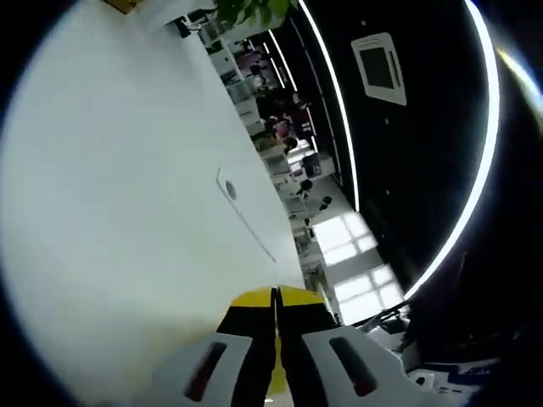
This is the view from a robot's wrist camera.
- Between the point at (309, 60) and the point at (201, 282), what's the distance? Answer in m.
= 5.83
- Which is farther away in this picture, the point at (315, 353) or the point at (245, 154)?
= point at (245, 154)
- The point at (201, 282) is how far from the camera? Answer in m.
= 0.17
